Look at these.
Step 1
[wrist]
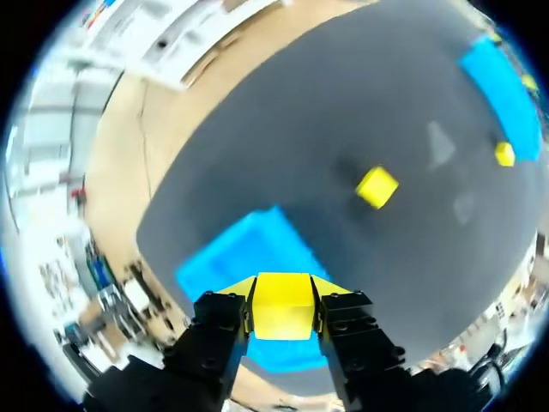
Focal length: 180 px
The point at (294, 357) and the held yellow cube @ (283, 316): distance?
22.3 centimeters

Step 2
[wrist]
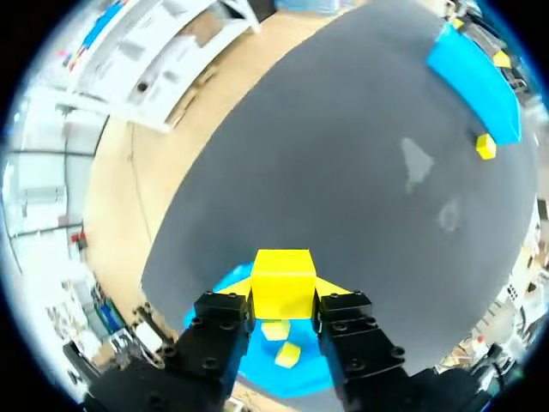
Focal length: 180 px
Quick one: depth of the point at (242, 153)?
23.7 centimeters

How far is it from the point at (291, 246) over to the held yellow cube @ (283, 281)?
13.7 centimeters

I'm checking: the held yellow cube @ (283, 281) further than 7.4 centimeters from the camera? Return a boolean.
true

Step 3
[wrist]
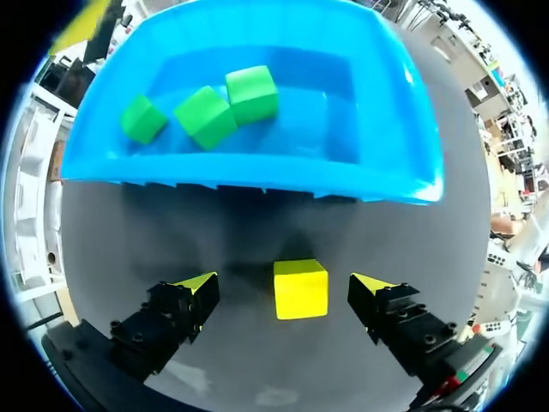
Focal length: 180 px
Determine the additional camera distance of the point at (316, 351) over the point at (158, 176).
6.7 centimeters

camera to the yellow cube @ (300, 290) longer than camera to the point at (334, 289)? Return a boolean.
false

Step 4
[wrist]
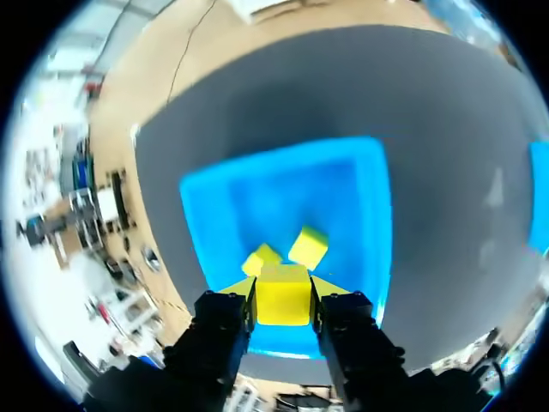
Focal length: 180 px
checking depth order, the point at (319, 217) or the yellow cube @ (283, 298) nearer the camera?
the yellow cube @ (283, 298)

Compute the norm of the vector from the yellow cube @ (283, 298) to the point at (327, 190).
12.3 centimeters

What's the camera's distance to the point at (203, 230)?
16.3 centimeters

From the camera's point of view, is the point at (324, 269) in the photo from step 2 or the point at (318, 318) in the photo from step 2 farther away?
the point at (324, 269) in the photo from step 2

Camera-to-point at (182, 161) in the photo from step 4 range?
21.3 centimeters

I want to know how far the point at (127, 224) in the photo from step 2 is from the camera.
126.4 centimeters

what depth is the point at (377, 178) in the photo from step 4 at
11.1 centimeters

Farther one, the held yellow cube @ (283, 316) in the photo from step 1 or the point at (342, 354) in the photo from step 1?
the held yellow cube @ (283, 316) in the photo from step 1

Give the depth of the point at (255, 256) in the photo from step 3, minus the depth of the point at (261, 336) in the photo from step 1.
3.5 centimeters

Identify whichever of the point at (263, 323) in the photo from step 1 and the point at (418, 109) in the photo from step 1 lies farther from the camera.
the point at (418, 109) in the photo from step 1

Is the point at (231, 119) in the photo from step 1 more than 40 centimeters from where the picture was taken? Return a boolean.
false

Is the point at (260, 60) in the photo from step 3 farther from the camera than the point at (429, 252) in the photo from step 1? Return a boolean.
false

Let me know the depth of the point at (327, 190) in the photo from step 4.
18.5 centimeters

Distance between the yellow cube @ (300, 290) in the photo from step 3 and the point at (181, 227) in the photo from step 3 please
9.6 centimeters

